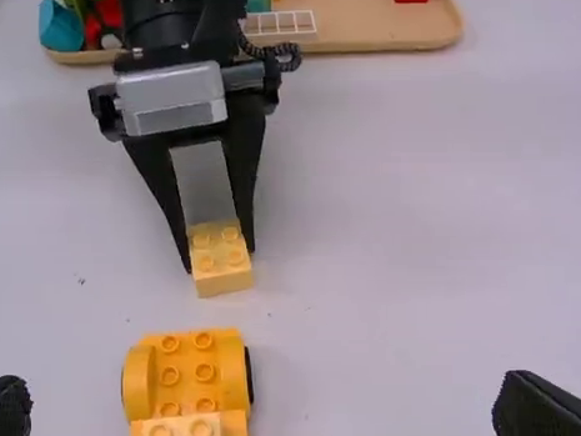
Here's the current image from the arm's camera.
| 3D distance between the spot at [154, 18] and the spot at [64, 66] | 0.21 meters |
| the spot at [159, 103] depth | 0.19 meters |
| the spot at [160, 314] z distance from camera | 0.27 meters |
